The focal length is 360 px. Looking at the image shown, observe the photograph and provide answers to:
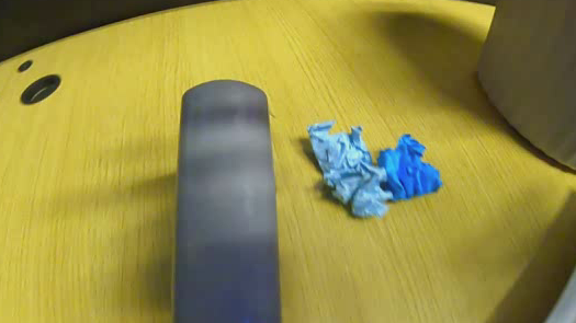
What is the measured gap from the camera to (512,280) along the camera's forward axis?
20.3 centimetres

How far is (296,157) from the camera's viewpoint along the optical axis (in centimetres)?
25.9

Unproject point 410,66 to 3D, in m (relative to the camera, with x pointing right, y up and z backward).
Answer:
(0.131, 0.118, -0.345)

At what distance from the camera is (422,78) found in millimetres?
334

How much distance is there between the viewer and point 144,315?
6.91 inches

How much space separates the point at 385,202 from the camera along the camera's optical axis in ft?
0.784

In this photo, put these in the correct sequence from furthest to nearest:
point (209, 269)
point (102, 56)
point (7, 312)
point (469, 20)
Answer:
point (469, 20) > point (102, 56) > point (7, 312) > point (209, 269)

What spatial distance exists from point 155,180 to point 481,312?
0.825ft

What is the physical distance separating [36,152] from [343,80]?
0.949ft

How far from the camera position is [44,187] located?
0.232 m

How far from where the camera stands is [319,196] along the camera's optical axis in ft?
0.781

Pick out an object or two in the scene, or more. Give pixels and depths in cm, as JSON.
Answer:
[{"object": "broom", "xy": [224, 243], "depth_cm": 10.8}, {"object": "yellow wood-grain desktop", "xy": [57, 286], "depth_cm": 18.1}]

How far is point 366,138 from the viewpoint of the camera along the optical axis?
275 millimetres

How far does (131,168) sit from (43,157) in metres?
0.094

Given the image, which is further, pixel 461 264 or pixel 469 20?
pixel 469 20

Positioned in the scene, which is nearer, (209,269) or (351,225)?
(209,269)

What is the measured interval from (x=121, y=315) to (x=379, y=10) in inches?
18.91

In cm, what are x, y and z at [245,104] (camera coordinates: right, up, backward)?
(-1.7, 2.7, -14.4)
